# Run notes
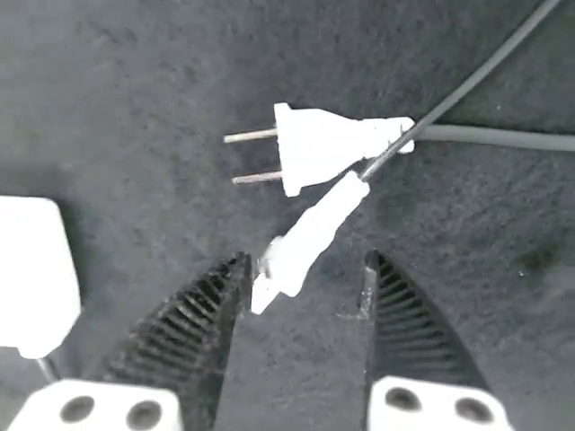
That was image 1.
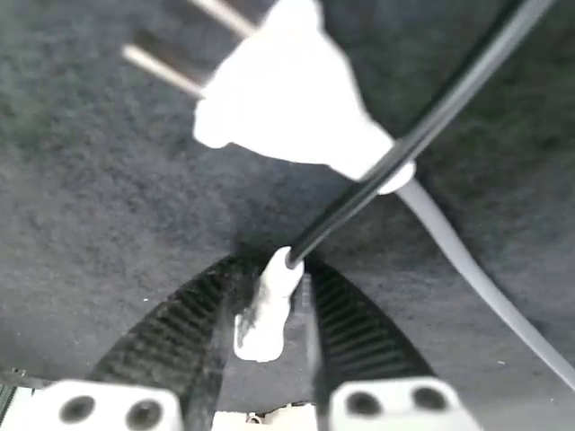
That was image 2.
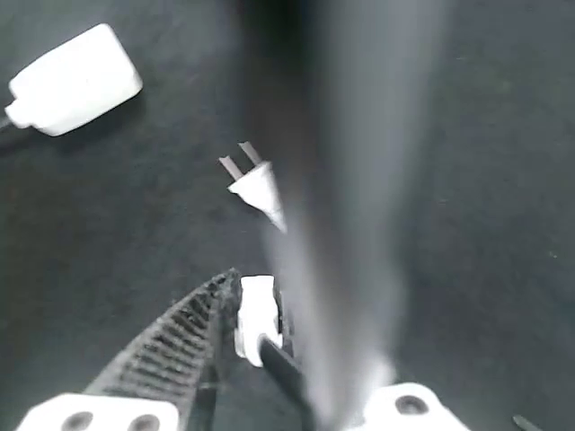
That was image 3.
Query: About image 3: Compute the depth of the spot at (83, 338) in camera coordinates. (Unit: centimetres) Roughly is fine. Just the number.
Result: 20
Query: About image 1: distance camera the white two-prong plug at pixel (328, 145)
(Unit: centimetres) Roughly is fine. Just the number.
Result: 13
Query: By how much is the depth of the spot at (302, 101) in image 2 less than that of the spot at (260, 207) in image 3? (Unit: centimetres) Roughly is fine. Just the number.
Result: 14
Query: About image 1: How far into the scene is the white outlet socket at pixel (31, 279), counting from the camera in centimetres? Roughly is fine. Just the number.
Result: 14
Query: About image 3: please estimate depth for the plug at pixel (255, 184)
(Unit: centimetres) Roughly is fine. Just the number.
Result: 21
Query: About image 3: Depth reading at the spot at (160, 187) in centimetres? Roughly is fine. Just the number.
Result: 21
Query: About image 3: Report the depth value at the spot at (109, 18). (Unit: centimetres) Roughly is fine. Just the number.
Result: 21
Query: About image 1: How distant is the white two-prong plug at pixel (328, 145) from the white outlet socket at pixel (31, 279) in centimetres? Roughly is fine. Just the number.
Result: 11
